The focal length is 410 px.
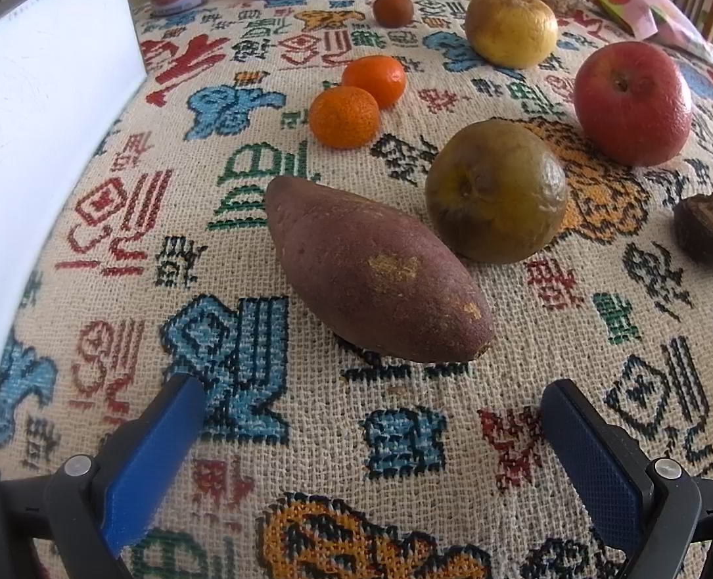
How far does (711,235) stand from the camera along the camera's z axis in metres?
0.13

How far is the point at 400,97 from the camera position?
0.675 ft

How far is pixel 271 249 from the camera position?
147 millimetres

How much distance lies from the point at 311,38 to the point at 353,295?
0.803 ft

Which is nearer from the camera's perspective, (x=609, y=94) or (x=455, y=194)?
(x=455, y=194)

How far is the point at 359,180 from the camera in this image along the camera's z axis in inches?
6.59

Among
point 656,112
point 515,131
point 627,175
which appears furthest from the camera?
point 627,175

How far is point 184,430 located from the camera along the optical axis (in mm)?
97

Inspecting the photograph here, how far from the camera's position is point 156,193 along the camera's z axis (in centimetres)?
16.6

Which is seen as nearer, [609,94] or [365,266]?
[365,266]

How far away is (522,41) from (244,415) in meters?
0.25

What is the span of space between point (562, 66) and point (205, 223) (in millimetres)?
277

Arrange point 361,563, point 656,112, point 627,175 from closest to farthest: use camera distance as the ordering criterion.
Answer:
1. point 361,563
2. point 656,112
3. point 627,175

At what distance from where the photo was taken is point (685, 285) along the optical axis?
0.14 meters

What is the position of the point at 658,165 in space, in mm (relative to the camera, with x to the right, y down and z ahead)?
(168, -66, 172)

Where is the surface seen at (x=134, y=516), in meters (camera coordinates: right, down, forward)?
(-0.046, 0.047, 0.065)

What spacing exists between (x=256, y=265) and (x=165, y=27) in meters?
0.32

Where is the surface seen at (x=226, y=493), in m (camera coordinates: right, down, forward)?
(-0.037, 0.058, 0.100)

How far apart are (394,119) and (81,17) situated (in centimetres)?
18.4

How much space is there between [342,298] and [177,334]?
2.55 inches

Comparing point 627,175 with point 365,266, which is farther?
point 627,175

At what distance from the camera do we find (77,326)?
0.420 ft

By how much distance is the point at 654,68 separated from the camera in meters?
0.13
